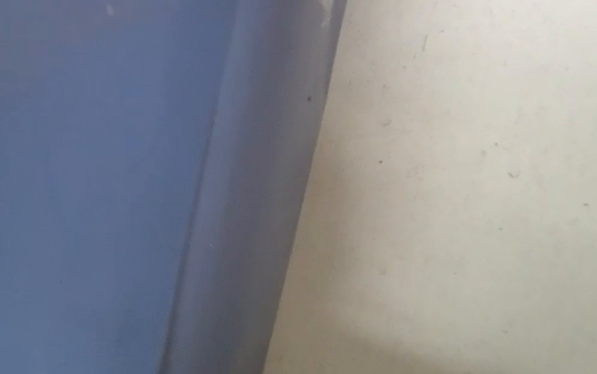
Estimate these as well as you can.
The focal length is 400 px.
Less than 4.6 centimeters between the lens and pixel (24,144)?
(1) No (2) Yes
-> (1) No
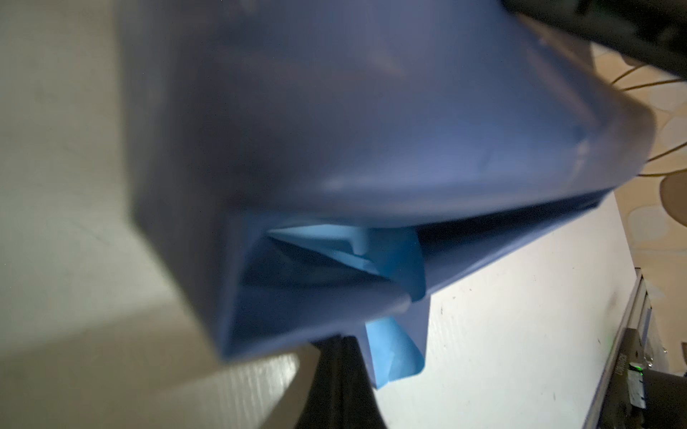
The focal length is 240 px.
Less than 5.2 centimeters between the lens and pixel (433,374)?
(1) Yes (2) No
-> (2) No
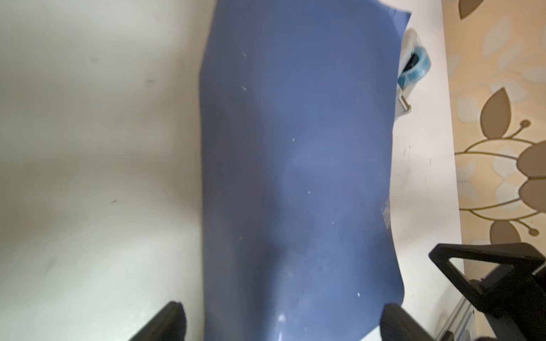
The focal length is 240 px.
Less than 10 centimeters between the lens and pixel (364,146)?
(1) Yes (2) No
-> (2) No
